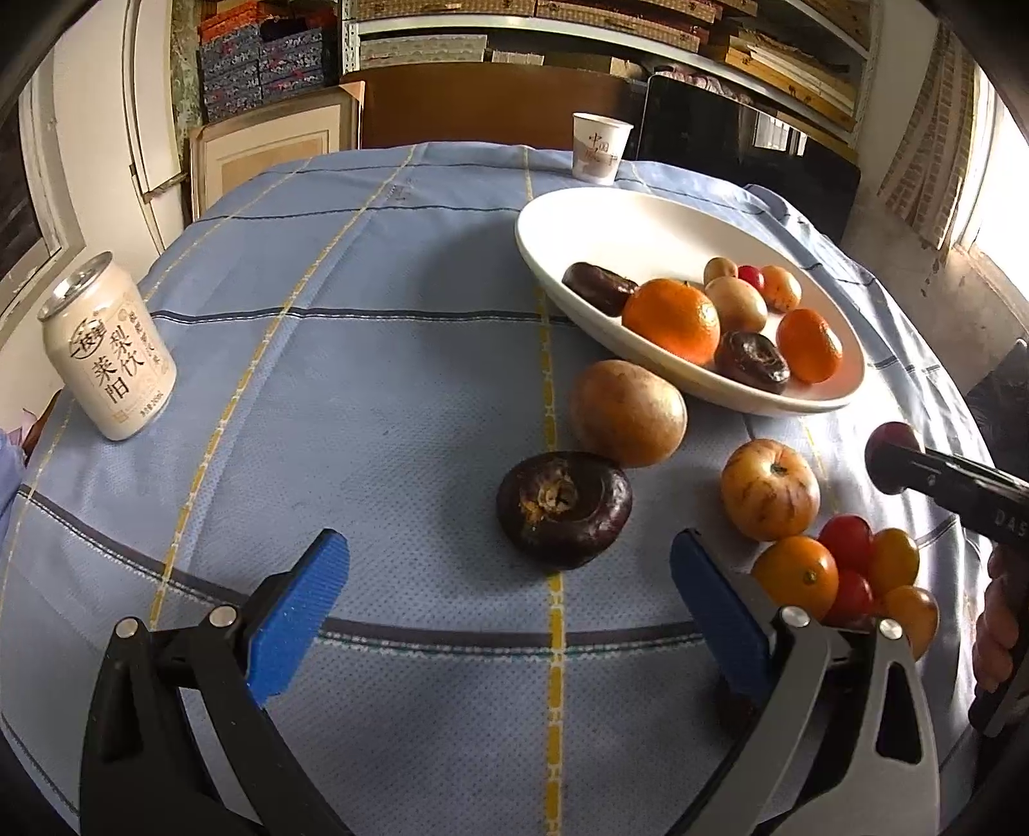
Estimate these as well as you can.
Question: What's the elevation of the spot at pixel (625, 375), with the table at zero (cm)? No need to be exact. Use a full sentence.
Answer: Relative to the table, the height of the spot at pixel (625, 375) is 4 cm.

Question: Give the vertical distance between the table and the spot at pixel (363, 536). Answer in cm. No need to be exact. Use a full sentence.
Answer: The spot at pixel (363, 536) is 0 cm above the table.

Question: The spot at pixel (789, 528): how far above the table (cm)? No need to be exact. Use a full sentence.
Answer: Relative to the table, the height of the spot at pixel (789, 528) is 3 cm.

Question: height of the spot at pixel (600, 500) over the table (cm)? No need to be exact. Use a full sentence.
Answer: Relative to the table, the height of the spot at pixel (600, 500) is 2 cm.

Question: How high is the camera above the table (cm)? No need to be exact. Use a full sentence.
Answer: The lens's height over the table is 13 cm.

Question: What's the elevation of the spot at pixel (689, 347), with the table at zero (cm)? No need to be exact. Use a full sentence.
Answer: Measured up from the table, the spot at pixel (689, 347) is at 4 cm.

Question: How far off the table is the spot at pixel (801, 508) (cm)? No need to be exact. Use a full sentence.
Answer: Measured up from the table, the spot at pixel (801, 508) is at 3 cm.

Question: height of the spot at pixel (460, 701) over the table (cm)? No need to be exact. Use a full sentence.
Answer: Relative to the table, the height of the spot at pixel (460, 701) is 0 cm.

